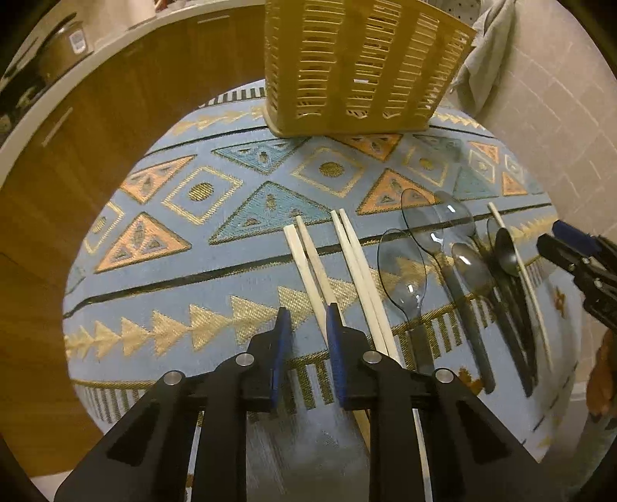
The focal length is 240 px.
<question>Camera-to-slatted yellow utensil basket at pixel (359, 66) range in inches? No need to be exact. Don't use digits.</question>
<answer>Five inches.</answer>
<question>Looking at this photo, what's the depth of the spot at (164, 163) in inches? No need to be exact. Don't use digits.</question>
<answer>Seven inches.</answer>
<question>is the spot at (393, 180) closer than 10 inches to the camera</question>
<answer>Yes.</answer>
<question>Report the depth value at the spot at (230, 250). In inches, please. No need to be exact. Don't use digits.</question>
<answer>Six inches.</answer>
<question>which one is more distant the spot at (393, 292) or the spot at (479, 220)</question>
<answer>The spot at (479, 220).</answer>
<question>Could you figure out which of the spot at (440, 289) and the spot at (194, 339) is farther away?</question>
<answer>The spot at (440, 289).</answer>
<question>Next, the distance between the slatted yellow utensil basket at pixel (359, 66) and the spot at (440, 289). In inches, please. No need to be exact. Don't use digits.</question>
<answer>Seven inches.</answer>
